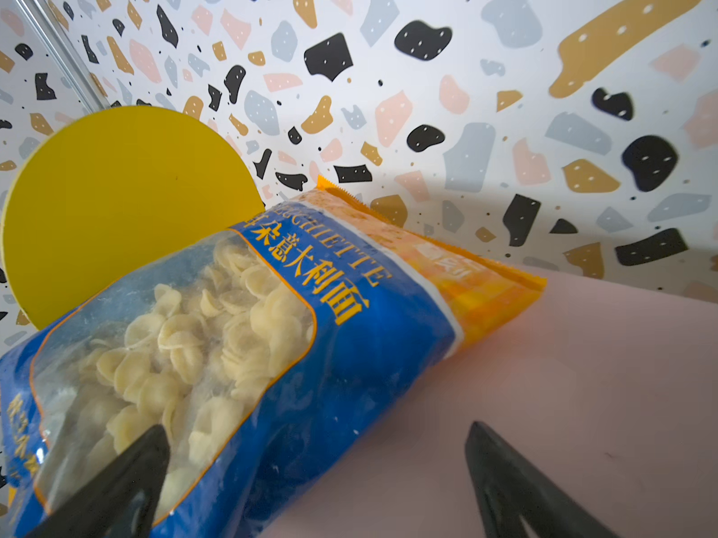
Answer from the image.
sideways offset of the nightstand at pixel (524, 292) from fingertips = not visible
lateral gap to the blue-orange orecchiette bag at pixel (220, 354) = left 41 mm
